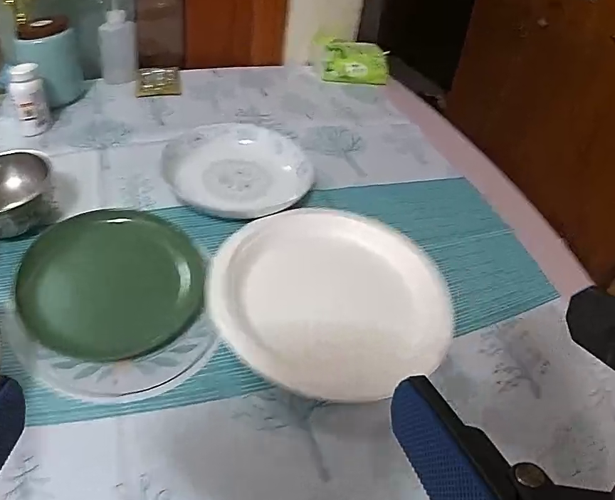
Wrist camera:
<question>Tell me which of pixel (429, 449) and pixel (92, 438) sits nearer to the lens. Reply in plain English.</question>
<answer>Of pixel (429, 449) and pixel (92, 438), nearest the camera position is pixel (429, 449).</answer>
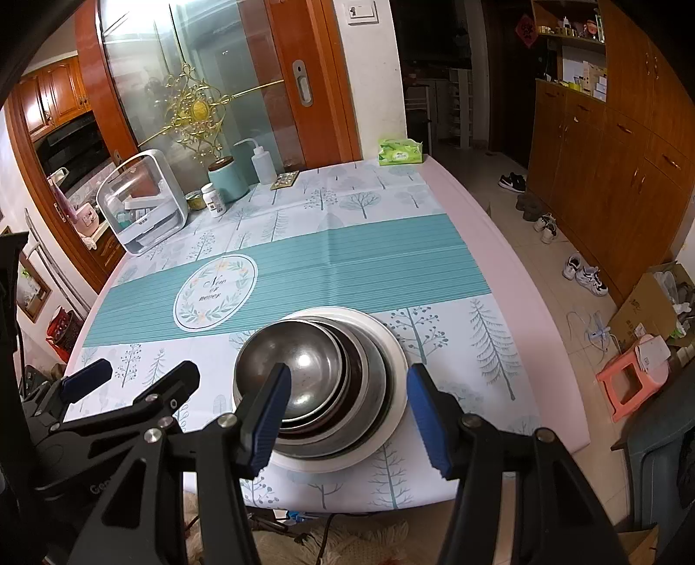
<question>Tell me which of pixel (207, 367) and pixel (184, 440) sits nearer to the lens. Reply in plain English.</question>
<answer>Of pixel (207, 367) and pixel (184, 440), nearest the camera position is pixel (184, 440).</answer>
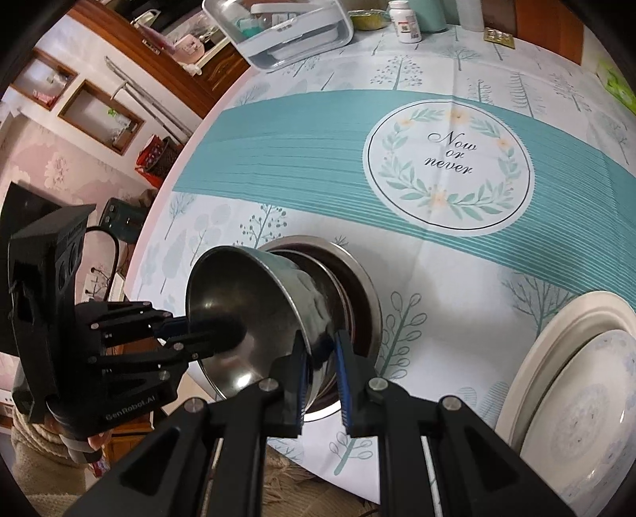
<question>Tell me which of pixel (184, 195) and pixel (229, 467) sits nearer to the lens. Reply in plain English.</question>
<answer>Of pixel (184, 195) and pixel (229, 467), nearest the camera position is pixel (229, 467).</answer>
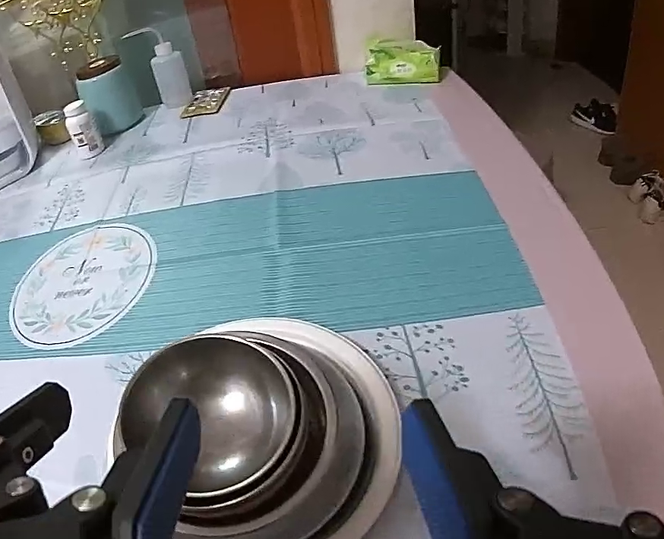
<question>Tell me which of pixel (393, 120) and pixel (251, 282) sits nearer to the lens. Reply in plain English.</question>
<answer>Of pixel (393, 120) and pixel (251, 282), nearest the camera position is pixel (251, 282).</answer>
